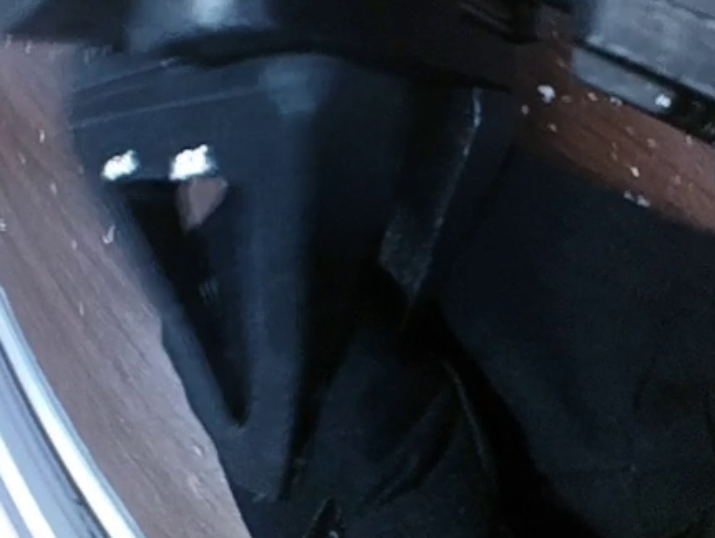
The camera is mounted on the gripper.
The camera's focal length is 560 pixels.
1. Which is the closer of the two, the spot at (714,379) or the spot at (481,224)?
Going with the spot at (714,379).
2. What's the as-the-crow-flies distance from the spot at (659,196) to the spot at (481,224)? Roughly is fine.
It's about 4 centimetres.
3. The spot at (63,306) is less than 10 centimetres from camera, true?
Nope.
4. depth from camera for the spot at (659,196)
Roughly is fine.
I'd estimate 12 centimetres.
